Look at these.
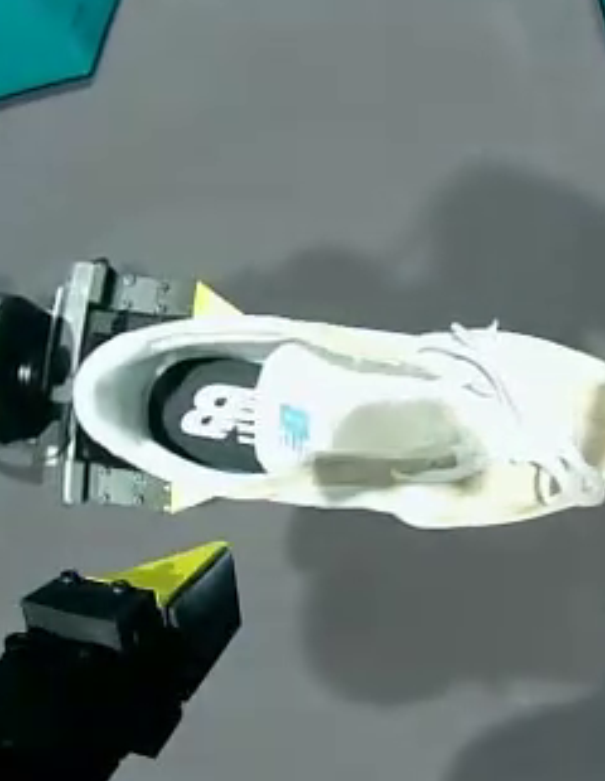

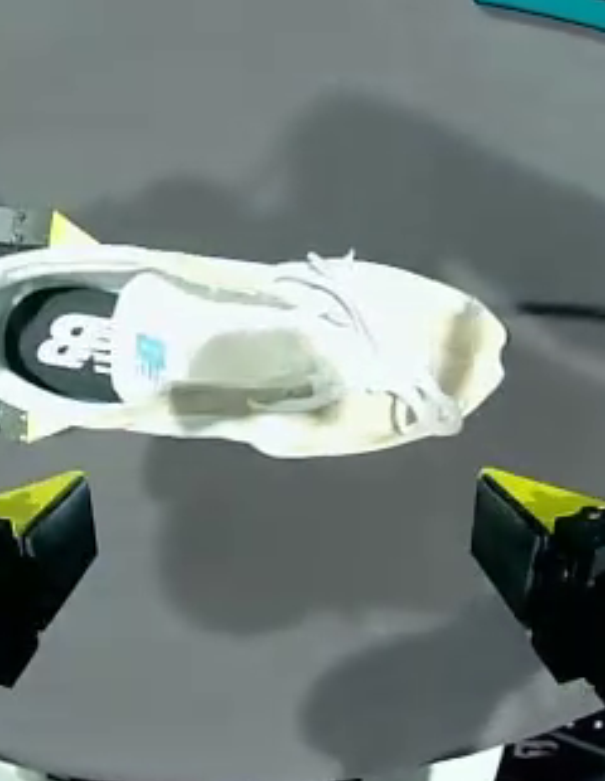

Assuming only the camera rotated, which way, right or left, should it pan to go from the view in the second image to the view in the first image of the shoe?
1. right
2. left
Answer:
2. left
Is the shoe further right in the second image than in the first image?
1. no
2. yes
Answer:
1. no
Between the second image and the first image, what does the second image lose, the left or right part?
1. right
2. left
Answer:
2. left
